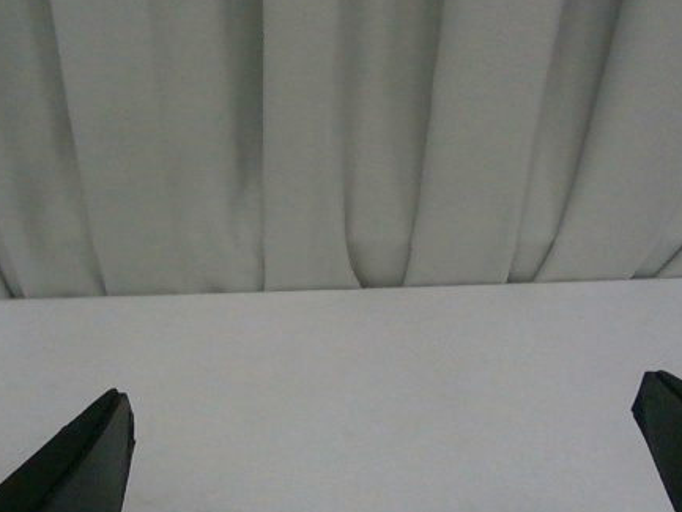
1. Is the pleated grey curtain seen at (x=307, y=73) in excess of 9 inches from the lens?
Yes.
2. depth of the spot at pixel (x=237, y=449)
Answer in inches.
16.6 inches.
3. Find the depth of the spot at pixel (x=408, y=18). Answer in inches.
17.7 inches.
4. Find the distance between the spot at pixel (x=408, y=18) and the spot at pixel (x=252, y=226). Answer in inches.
8.2 inches.
